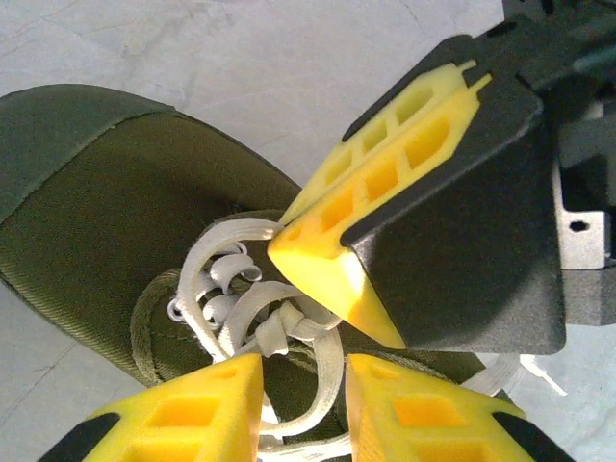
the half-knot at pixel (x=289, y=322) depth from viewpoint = 0.11 m
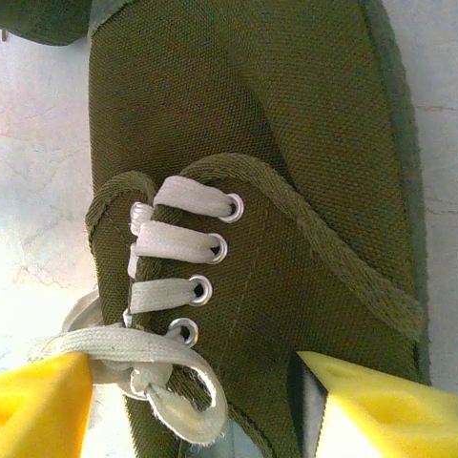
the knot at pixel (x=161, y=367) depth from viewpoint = 0.09 m
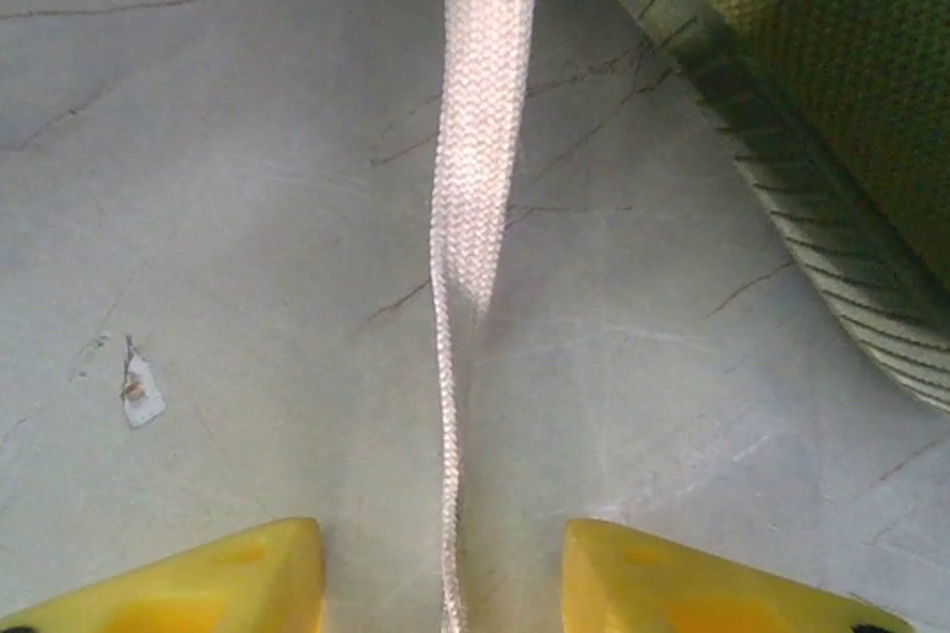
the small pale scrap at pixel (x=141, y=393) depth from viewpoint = 0.09 m
